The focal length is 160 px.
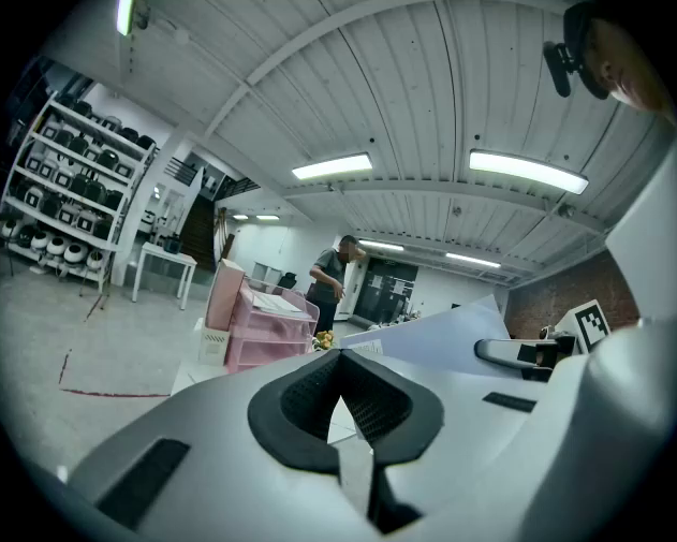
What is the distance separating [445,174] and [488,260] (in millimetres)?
2512

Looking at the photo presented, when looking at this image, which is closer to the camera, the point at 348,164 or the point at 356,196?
the point at 348,164

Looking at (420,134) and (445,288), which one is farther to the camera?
(445,288)

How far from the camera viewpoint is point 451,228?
2.817 m

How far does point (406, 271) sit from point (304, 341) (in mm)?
4738

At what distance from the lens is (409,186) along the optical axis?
2.064 meters

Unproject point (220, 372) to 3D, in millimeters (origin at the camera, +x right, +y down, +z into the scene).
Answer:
(-382, 332, 406)

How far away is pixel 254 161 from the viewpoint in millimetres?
2655

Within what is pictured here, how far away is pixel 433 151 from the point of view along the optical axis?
58.18 inches

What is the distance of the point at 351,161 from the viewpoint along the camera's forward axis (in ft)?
5.294

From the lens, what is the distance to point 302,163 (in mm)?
2465

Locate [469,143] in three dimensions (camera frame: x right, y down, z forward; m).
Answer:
(1.375, -1.344, 1.148)

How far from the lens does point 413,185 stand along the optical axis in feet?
6.678

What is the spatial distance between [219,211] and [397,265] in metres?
6.346

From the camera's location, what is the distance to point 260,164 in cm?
274.1

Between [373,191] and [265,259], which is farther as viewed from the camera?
[265,259]

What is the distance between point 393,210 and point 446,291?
300.5 centimetres

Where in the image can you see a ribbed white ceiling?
[424,83]
